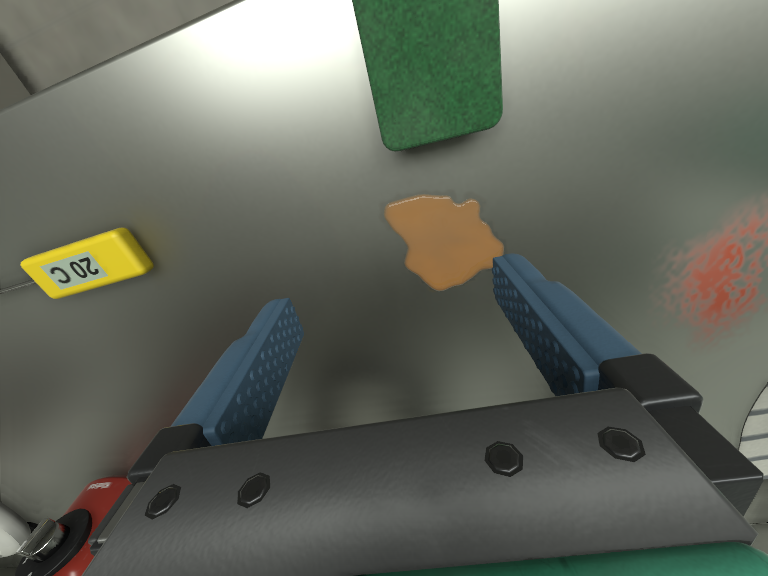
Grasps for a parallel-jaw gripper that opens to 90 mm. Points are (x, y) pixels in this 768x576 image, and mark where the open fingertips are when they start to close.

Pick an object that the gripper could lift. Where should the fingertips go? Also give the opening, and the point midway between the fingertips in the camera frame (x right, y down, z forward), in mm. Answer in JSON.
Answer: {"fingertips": [[66, 227], [118, 291]], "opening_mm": 59, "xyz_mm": [-238, -22, 256]}

